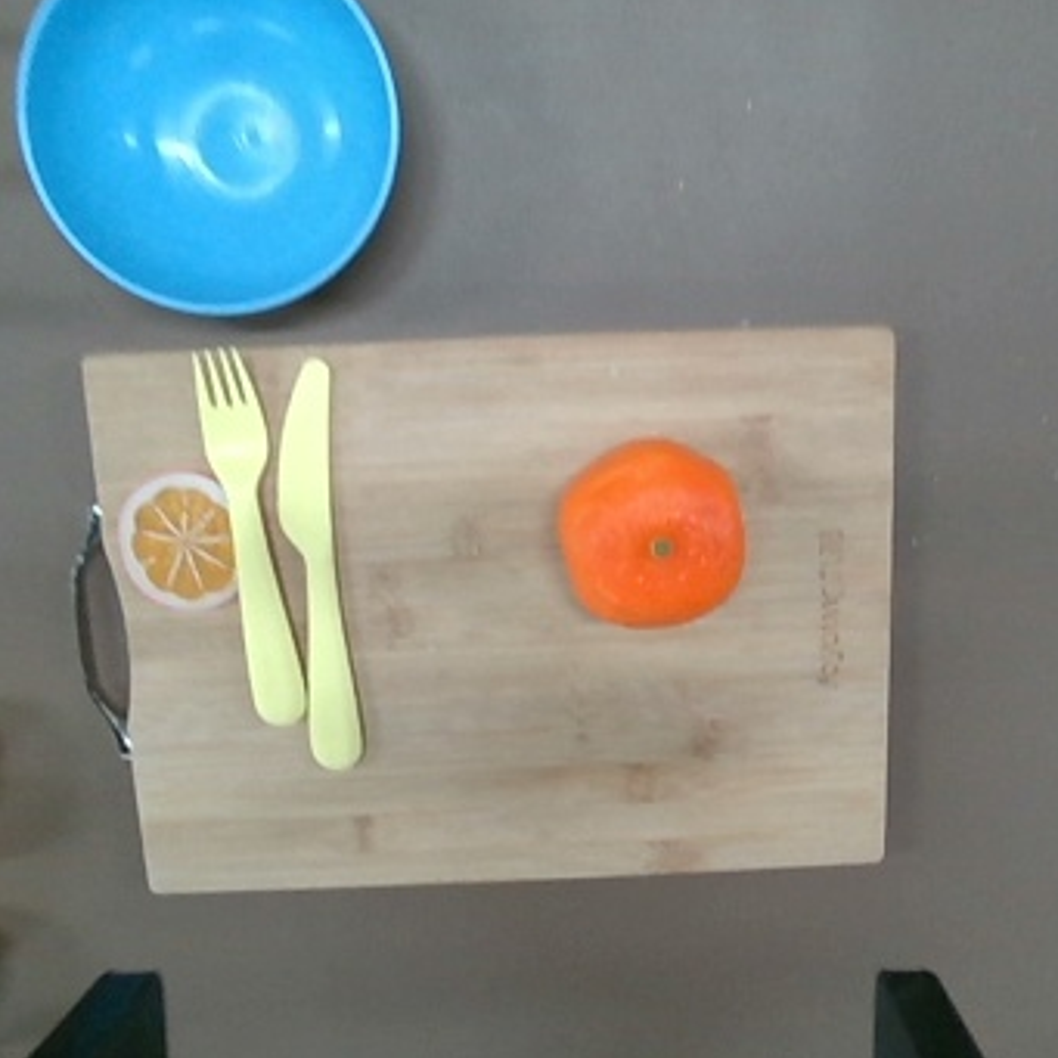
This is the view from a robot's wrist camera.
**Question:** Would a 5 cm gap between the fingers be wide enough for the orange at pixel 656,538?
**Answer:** Nope.

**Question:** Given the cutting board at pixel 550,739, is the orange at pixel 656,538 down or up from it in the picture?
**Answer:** Up.

